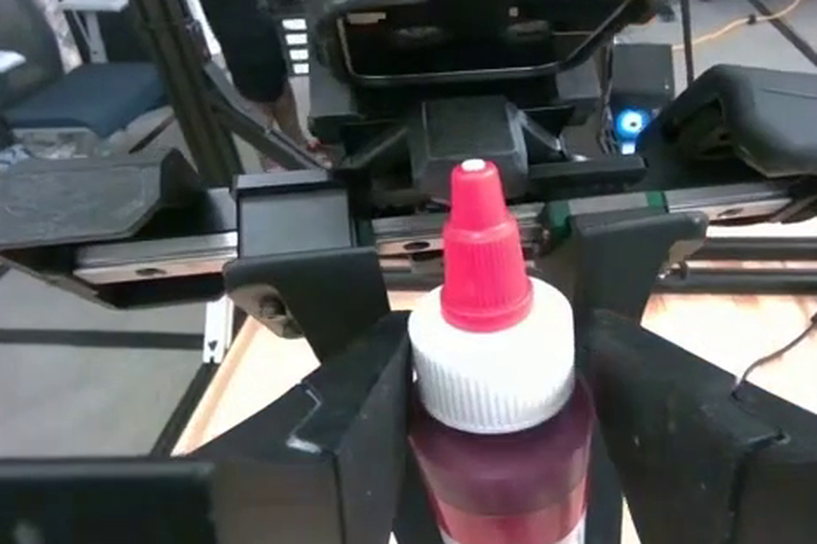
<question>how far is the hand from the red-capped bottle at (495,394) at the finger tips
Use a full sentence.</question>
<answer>The gap from the gripper tips to the red-capped bottle at (495,394) is around 2.7 centimetres.</answer>
